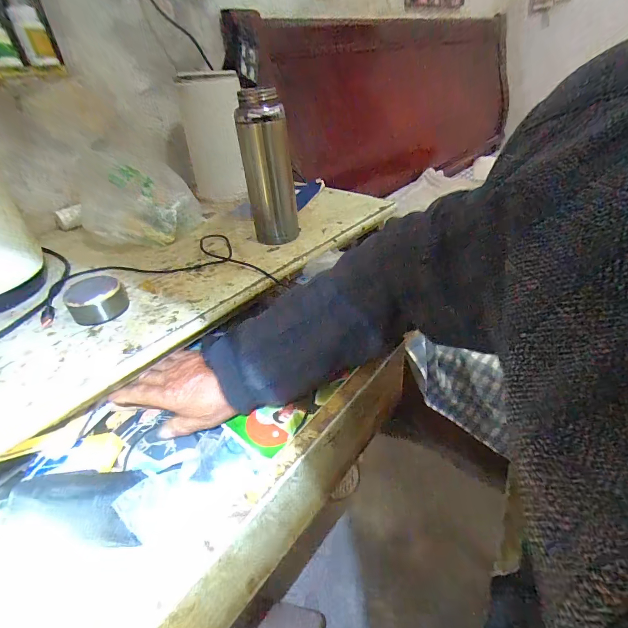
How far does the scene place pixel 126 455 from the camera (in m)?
0.43

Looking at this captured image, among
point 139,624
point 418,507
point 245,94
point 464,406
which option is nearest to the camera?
point 139,624

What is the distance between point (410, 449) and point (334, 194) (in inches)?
30.19

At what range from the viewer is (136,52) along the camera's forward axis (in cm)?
69.9

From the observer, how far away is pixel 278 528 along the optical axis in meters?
0.33

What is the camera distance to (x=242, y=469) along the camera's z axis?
0.39 metres

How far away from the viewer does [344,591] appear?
2.716ft

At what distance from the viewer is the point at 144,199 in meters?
0.57

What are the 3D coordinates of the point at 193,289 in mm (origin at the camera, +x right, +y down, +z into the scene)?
(-165, -34, 480)

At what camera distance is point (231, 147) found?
859mm

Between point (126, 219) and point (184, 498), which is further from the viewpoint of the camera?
point (126, 219)

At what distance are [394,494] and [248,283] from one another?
82.0 cm

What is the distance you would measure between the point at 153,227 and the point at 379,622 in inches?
37.61

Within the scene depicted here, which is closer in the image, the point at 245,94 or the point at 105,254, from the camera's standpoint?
the point at 245,94

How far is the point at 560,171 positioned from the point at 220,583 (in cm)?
42.3

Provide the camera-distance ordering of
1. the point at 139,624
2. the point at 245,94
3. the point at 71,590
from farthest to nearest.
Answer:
1. the point at 245,94
2. the point at 71,590
3. the point at 139,624

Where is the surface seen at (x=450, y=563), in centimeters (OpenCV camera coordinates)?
(34.5, 62.9, 88.6)

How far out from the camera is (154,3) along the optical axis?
0.72 metres

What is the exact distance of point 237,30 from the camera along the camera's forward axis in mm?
773

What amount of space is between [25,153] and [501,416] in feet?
3.65

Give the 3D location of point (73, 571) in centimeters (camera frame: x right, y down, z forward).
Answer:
(-22.2, 23.7, 32.3)

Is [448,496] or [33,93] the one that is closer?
[33,93]

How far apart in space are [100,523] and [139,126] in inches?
30.77
